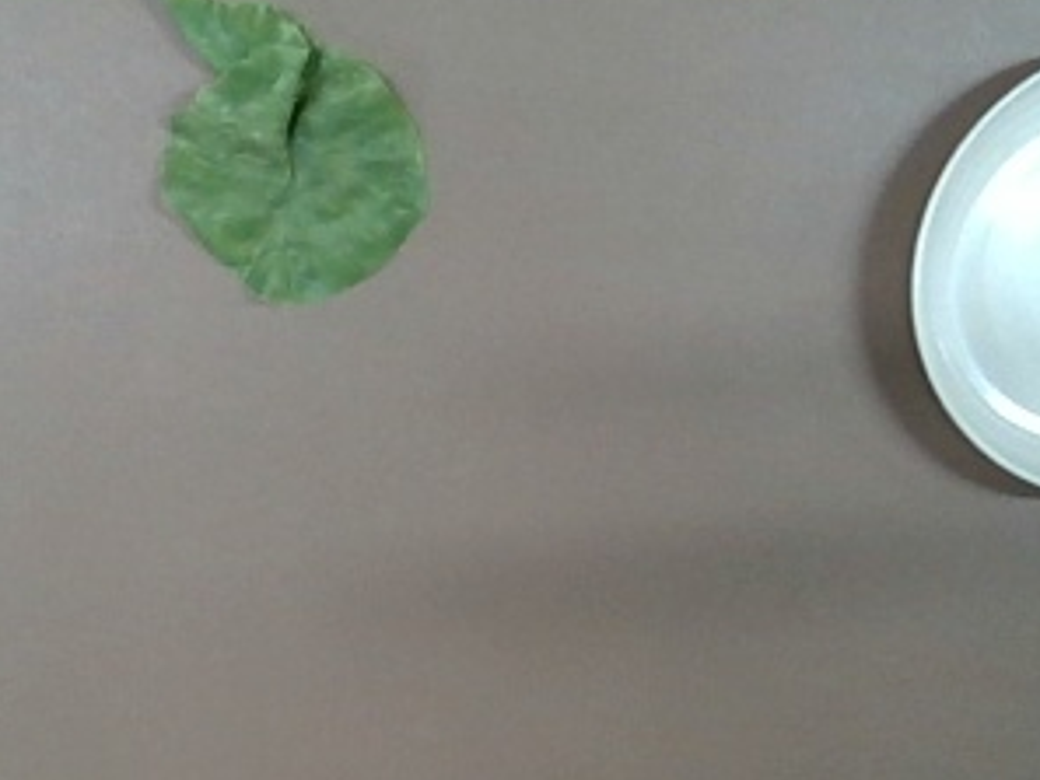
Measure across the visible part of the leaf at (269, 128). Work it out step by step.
True size ≈ 9.7 cm
Opposite edges: (183, 215), (344, 54)
Size in pixels = √((344 − 183)² + (215 − 54)²) = 228 px
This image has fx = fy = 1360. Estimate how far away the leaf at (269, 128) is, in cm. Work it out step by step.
Depth = focal length × true size / size in pixels = 1360 × 9.7 / 228 = 57.9 cm
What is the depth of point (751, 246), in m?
0.60
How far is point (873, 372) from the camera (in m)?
0.61
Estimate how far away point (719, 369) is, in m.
0.60
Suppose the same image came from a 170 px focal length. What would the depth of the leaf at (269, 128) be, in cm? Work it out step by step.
Depth = focal length × true size / size in pixels = 170 × 9.7 / 228 = 7.2 cm
